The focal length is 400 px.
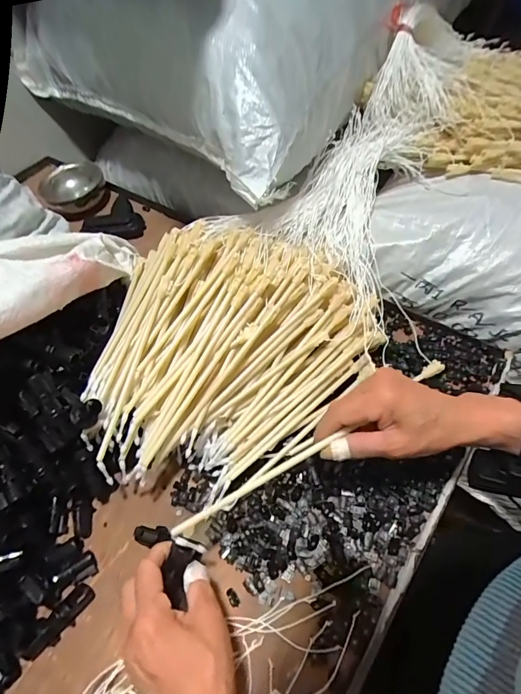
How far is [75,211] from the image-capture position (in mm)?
678

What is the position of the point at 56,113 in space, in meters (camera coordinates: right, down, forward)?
(-0.405, -0.464, 0.784)

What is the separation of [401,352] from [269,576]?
28.6 centimetres

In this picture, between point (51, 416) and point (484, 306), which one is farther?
point (484, 306)

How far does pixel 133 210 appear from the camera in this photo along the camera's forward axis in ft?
2.303

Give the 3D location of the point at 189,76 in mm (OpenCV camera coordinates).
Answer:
(-82, -314, 457)

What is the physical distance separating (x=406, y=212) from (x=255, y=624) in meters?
0.495

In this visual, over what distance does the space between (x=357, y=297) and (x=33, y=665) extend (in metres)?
0.481

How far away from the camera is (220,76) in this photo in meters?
0.433

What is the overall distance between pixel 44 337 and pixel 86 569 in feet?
0.761

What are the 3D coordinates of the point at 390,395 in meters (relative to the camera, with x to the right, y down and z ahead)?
(0.101, 0.038, 0.306)

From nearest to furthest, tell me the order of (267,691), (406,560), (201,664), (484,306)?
(201,664) < (267,691) < (406,560) < (484,306)

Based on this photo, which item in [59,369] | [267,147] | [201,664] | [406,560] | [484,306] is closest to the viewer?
[201,664]

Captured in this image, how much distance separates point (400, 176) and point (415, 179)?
3.4cm

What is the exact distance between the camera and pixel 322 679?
1.054 ft

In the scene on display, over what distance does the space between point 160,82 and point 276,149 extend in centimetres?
19.3

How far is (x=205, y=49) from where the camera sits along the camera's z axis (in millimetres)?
430

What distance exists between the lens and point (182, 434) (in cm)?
38.8

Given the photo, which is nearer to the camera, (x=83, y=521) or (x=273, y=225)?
(x=83, y=521)

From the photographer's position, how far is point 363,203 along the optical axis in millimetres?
524

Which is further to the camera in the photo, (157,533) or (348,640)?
(157,533)

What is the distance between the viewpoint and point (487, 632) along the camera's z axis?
30.6 centimetres

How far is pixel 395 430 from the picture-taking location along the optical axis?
12.23 inches
